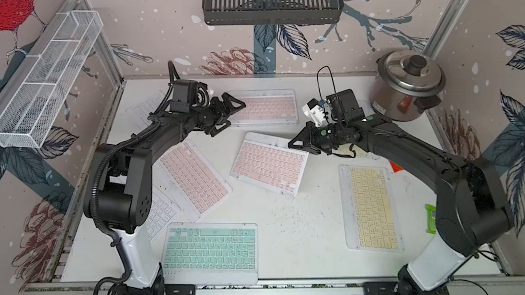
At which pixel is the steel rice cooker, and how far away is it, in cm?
(406, 84), 95.4 cm
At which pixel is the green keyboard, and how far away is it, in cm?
(196, 253), 82.1 cm
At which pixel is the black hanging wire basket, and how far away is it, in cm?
(316, 3), 95.2 cm
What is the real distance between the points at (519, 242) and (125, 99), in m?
1.28
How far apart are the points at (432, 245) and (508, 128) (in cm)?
46.2
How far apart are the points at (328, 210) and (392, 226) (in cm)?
17.7
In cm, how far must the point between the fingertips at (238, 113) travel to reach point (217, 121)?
10.6
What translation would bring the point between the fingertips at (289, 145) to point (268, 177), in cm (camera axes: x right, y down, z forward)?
-6.0, 9.1, 0.4
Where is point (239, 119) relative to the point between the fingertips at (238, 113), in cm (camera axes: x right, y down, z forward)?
-0.2, 2.6, 14.2
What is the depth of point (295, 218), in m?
0.88
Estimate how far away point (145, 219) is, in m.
0.54
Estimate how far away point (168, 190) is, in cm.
93.9
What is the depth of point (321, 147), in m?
0.80
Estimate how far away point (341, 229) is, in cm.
85.9
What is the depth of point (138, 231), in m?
0.54
